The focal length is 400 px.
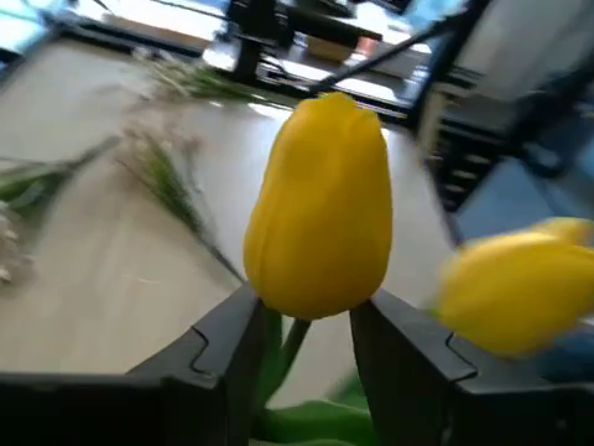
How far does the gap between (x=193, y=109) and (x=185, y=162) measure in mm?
152

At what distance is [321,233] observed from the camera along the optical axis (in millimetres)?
80

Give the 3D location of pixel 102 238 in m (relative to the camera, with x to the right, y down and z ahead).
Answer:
(-0.220, 0.017, 0.433)

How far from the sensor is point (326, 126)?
0.263 feet

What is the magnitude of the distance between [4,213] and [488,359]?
18.57 inches

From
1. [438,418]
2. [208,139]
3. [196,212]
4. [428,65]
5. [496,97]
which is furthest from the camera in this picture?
[496,97]

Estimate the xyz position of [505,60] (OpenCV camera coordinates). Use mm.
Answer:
(1521, -1194, 3070)

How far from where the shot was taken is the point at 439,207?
2.304ft

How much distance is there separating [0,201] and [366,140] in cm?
46.0

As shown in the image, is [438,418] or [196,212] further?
[196,212]

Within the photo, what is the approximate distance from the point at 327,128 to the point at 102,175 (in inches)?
19.64

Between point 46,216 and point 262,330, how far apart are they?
0.439 metres

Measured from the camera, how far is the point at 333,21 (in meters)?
1.038

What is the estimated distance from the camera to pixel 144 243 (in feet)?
1.468

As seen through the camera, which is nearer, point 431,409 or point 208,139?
point 431,409

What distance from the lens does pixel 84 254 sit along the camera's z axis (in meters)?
0.411

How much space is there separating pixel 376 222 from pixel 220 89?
72.3 centimetres

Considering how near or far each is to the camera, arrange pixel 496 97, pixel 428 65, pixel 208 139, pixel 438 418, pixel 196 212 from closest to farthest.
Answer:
pixel 438 418 → pixel 196 212 → pixel 208 139 → pixel 428 65 → pixel 496 97

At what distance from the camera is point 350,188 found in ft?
0.262

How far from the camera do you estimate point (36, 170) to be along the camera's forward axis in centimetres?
46.8

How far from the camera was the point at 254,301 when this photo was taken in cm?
8.7

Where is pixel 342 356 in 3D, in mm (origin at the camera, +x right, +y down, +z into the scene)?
(47, 142, 431)
